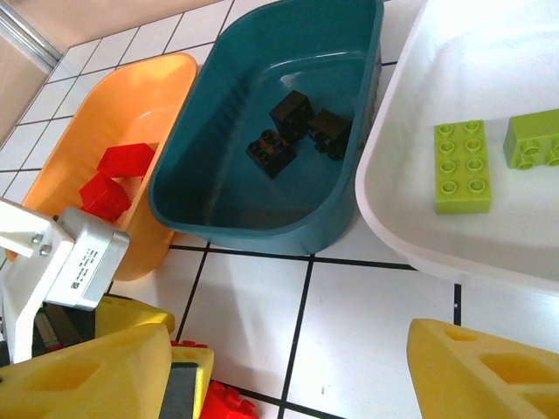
- the lime green lego seen at (x=463, y=179) depth from viewpoint (cm): 22.3
- the orange tub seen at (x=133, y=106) left/right of gripper: left
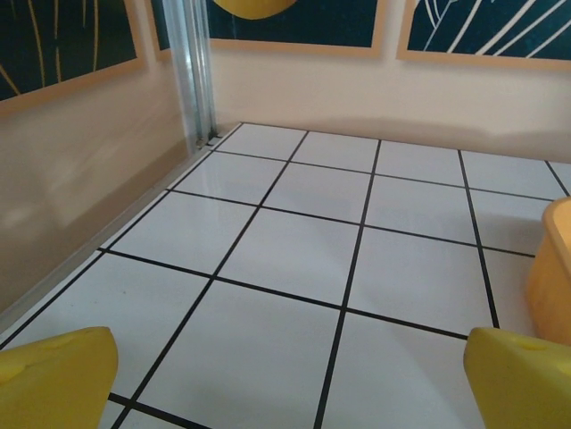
- the orange tub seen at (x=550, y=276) depth from viewpoint (cm): 21.4
- the orange tub left/right of gripper: right
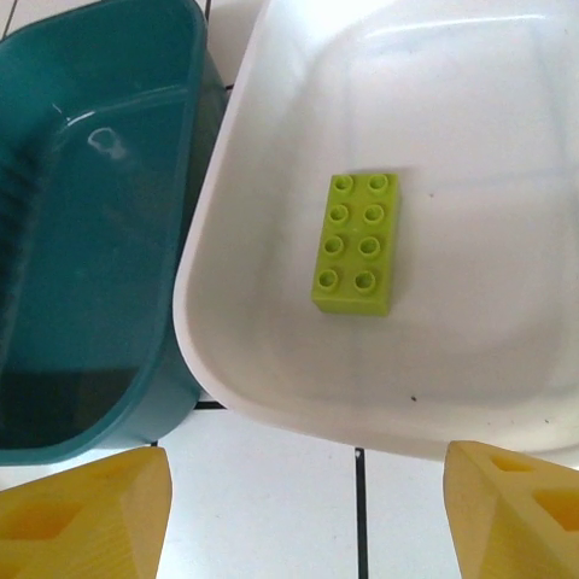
- the white tub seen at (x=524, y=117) depth from viewpoint (cm): 23.0
- the white tub left/right of gripper: right
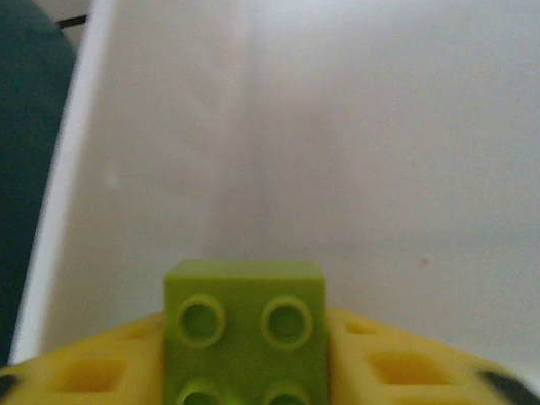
- the white tub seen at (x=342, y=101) depth from viewpoint (cm): 13.3
- the white tub left/right of gripper: right
